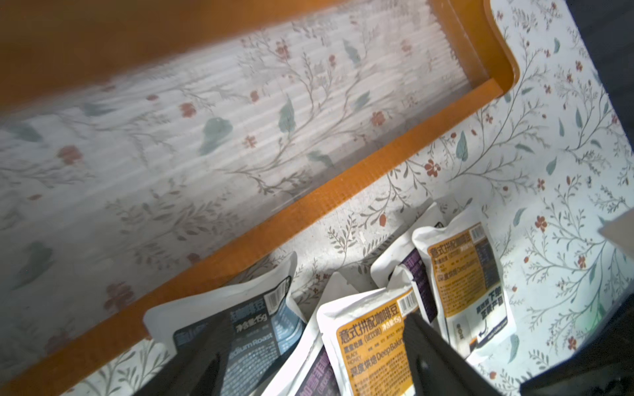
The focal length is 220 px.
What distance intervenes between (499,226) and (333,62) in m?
0.244

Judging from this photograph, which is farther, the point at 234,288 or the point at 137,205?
the point at 137,205

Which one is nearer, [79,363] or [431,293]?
[79,363]

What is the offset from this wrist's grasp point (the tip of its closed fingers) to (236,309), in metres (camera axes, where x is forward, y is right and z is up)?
(0.037, -0.047, -0.012)

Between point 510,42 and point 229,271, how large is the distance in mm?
420

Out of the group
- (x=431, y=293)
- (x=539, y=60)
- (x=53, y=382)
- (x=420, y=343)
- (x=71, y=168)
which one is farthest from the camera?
(x=539, y=60)

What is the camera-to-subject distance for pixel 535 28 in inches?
12.33

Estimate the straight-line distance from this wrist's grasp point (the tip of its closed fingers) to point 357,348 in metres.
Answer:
0.069

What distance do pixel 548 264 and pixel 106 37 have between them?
0.473m

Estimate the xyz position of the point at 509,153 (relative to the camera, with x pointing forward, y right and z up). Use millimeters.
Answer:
(266, 232, 49)

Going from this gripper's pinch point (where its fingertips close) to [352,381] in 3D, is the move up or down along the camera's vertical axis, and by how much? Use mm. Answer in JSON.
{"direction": "down", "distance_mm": 57}

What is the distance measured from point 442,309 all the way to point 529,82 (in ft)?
1.030

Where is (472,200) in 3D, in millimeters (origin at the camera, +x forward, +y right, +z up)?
(241, 169, -4)

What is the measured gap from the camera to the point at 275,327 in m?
0.140

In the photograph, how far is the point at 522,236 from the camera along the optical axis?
255 millimetres

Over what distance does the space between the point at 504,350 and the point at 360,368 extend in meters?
0.193

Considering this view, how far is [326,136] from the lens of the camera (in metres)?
0.200

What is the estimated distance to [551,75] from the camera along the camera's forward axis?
310mm

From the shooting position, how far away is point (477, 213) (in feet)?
0.704

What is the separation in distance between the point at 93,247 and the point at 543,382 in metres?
0.293

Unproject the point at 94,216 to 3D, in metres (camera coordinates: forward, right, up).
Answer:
(0.145, -0.146, -0.012)

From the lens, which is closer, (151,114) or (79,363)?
(79,363)

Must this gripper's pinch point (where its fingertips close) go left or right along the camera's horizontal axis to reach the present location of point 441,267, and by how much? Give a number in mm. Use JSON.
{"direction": "right", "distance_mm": 101}

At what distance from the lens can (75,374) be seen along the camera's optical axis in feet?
0.383

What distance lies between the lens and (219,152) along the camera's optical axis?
17.3 centimetres

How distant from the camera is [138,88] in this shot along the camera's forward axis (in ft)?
0.531

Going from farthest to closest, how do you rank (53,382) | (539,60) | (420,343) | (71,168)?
(539,60)
(71,168)
(53,382)
(420,343)
